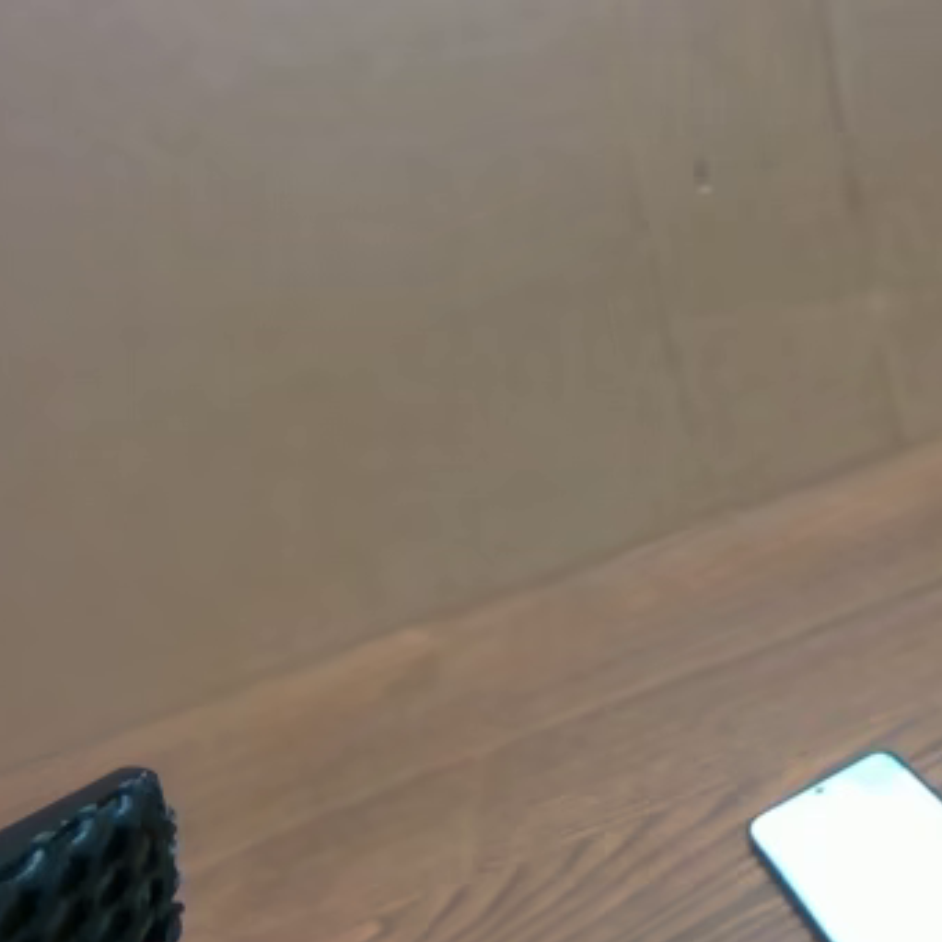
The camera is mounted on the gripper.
Prompt: Must the end effector translate rightward to align with the phone at (921,901)? Yes or no?
Response: yes

Prompt: Advance the TCP 20 centimetres along its approach direction: would it remain short of the phone at (921,901)? Yes or no?
Response: no

Prompt: I'm the arm. In my wrist camera, how far is the phone at (921,901) above or below where I'm pointing (cm)?
Response: 21.2 centimetres down

